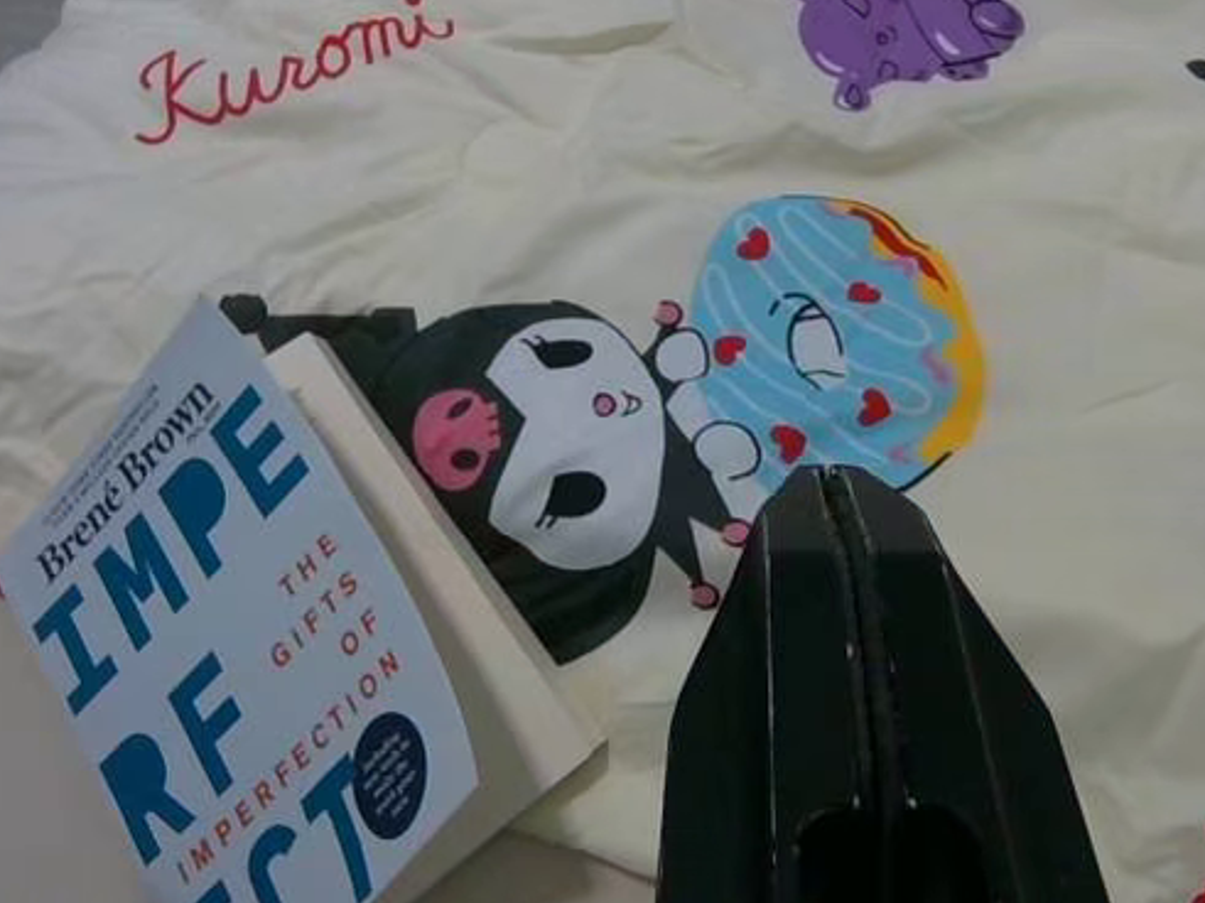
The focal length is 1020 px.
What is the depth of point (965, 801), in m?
0.07
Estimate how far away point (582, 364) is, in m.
0.38
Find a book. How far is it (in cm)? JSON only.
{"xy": [312, 707], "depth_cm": 31.4}
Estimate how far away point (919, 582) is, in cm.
8.4
